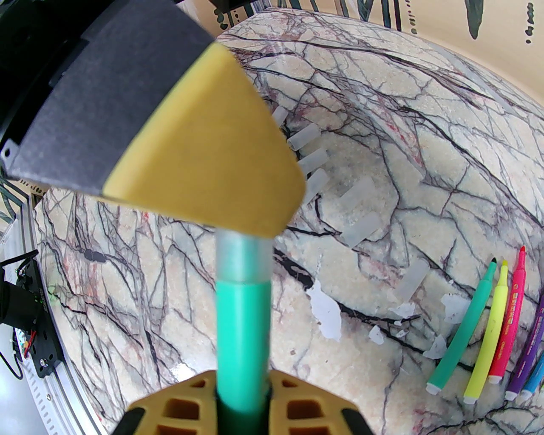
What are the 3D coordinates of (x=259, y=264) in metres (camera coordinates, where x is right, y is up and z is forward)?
(0.003, -0.011, 0.067)

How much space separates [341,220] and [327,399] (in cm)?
19.6

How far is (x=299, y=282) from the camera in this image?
9.02 inches

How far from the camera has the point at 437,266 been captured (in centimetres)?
19.1

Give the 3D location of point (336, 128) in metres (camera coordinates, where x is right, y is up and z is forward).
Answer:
(0.100, 0.100, 0.291)

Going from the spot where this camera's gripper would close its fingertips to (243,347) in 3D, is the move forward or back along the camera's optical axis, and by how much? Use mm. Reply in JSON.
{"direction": "back", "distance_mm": 25}

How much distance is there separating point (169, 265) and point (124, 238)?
82 mm

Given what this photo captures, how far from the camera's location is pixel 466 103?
246 millimetres

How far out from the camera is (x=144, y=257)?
0.974 ft

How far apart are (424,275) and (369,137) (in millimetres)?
155

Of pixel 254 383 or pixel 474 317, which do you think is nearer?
pixel 254 383

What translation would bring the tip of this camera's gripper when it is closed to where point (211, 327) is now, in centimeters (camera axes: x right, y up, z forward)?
(-3.1, -4.5, 14.5)

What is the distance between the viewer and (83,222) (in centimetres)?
36.6

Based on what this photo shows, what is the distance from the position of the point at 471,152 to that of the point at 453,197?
70mm

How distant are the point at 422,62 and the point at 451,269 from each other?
1.007 ft

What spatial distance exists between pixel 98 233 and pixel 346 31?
50.9 cm

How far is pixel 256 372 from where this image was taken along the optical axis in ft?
0.21

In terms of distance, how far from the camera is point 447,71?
10.95 inches

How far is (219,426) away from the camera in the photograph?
0.216 feet

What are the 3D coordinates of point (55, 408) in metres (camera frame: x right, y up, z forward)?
(-0.248, -0.246, 0.237)

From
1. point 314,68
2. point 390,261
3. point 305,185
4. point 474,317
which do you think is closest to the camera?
point 305,185

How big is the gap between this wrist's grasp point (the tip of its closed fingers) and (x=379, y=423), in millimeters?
156

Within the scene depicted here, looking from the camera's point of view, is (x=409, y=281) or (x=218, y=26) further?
(x=218, y=26)

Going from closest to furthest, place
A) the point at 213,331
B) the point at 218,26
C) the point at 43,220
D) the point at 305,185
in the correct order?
the point at 305,185
the point at 213,331
the point at 43,220
the point at 218,26

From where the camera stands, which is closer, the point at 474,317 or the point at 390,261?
the point at 474,317

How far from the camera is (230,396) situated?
2.57 inches

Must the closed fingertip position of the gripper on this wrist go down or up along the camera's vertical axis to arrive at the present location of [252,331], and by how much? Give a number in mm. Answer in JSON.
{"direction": "up", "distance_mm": 22}
